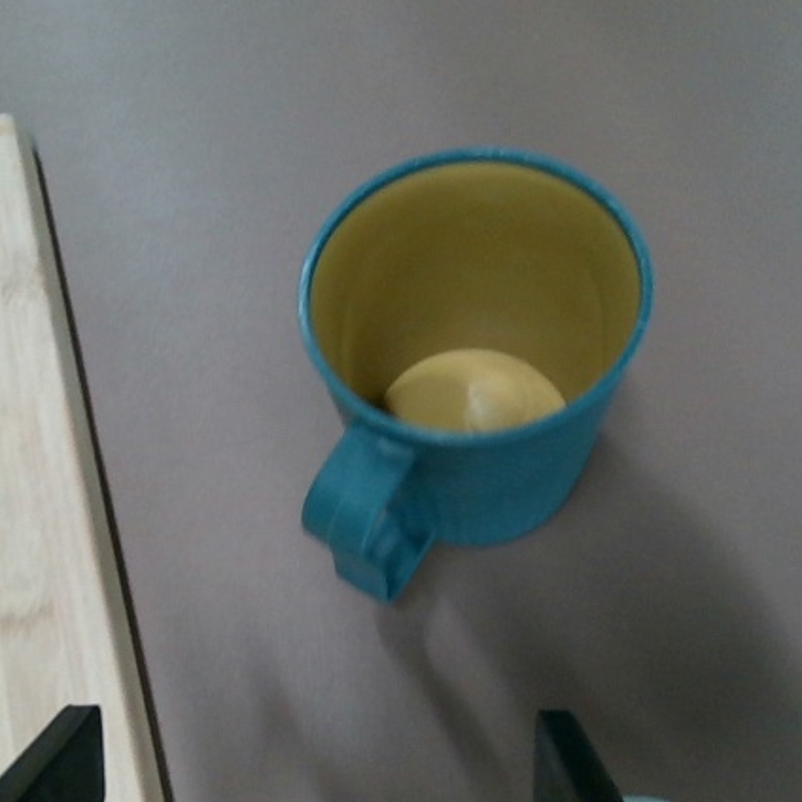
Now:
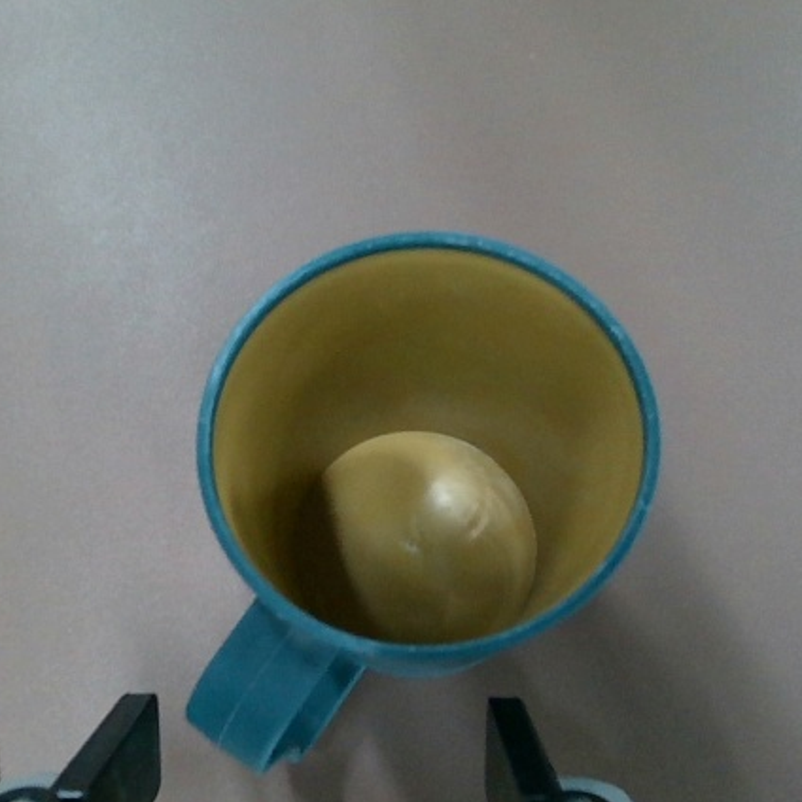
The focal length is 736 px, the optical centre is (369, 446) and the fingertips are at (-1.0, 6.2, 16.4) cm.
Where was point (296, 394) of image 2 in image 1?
[365, 299]
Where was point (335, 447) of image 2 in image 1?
[398, 365]
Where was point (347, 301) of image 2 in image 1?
[400, 215]
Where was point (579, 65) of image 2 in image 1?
[579, 42]
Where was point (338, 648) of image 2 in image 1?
[415, 445]
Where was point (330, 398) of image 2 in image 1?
[390, 309]
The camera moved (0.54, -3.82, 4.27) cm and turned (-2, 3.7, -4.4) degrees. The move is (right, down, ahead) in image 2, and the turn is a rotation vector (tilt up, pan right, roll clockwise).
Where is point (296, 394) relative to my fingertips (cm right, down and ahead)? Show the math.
Same point in image 1: (365, 299)
Lens distortion: small
Without the rotation = (365, 299) rotated by (2, -3.7, 4.4) degrees = (330, 270)
Disparity in y = 270 - 394 = -124 px
Pixels from centre = 270 - 446 = -176 px
Depth = (focal length · move down - pixels from centre · move ahead) / disparity = (736 · (-3.82) - (-176) · 4.27) / (-124) = (-2811.52 - (-751.52)) / (-124) = -2060 / (-124) = 16.6 cm
Right of the camera = (x - centre x) · depth / focal length = (296 - 369) · 16.6 / 736 = -1.6 cm
Down from the camera = (y - centre y) · depth / focal length = (394 - 446) · 16.6 / 736 = -1.2 cm
Offset = (right, down, depth) - fingertips = (-1.6, -1.2, 16.6) - (-1.0, 6.2, 16.4) = (-0.6, -7.4, 0.2) cm
Would the fingertips close on that exact spot? no
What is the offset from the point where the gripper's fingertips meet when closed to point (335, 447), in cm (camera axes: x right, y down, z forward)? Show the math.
Same point in image 1: (398, 365)
Lens distortion: small
Without the rotation = (398, 365) rotated by (2, -3.7, 4.4) degrees = (358, 340)
Disparity in y = 340 - 447 = -107 px
Pixels from centre = 340 - 446 = -106 px
Depth = (focal length · move down - pixels from centre · move ahead) / disparity = (736 · (-3.82) - (-106) · 4.27) / (-107) = (-2811.52 - (-452.62)) / (-107) = -2358.9 / (-107) = 22.0 cm
Right of the camera = (x - centre x) · depth / focal length = (335 - 369) · 22.0 / 736 = -1.0 cm
Down from the camera = (y - centre y) · depth / focal length = (447 - 446) · 22.0 / 736 = 0.0 cm
Offset = (right, down, depth) - fingertips = (-1.0, 0.0, 22.0) - (-1.0, 6.2, 16.4) = (0.0, -6.2, 5.6) cm
Would the fingertips close on that exact spot? no
